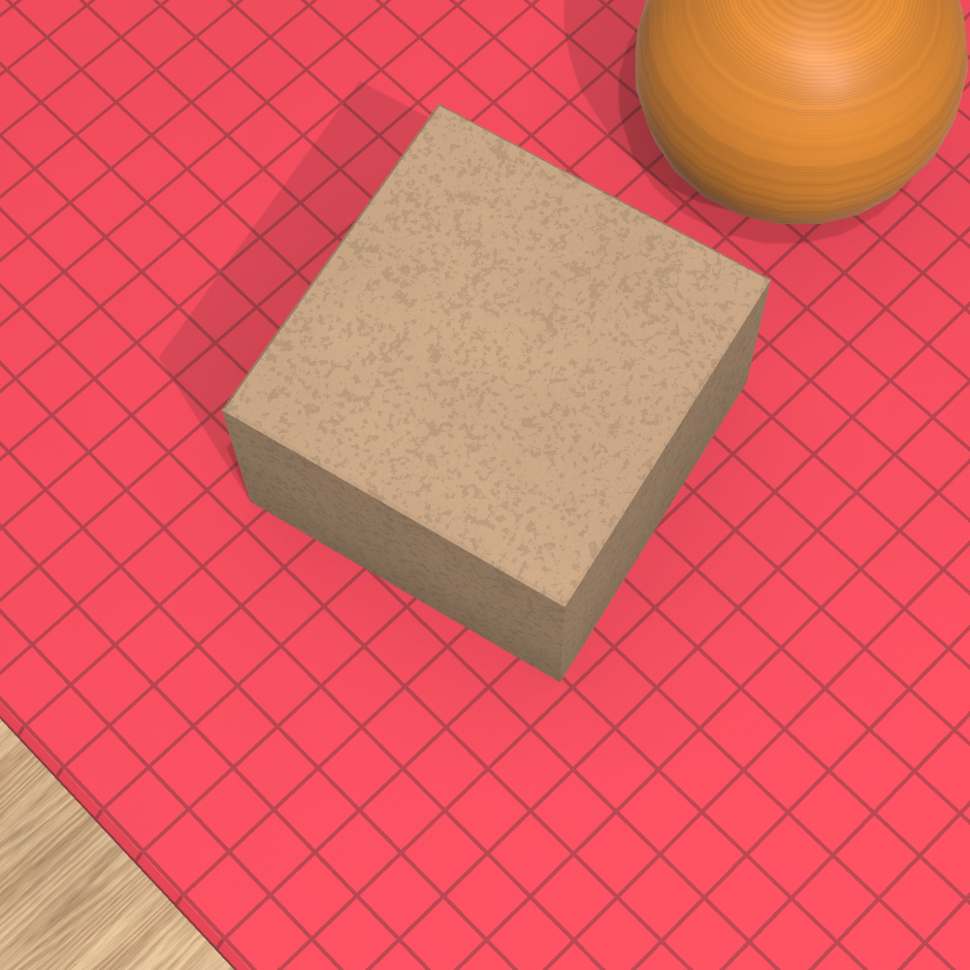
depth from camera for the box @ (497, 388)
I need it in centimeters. approximately 50.2 cm
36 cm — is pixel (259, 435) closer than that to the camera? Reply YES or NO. NO
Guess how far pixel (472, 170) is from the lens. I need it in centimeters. approximately 52.2 cm
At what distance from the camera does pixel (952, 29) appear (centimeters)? approximately 53.4 cm
